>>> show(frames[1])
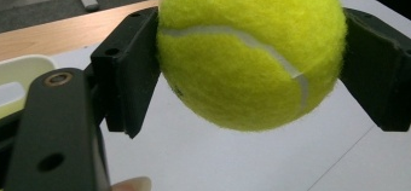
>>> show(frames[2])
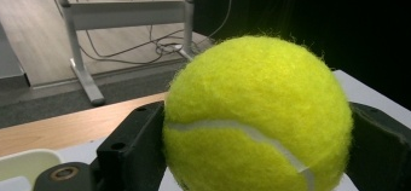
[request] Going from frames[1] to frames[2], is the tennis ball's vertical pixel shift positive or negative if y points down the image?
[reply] positive
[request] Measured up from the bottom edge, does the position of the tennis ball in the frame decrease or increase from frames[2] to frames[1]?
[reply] increase
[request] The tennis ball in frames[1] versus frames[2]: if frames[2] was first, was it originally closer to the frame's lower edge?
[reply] yes
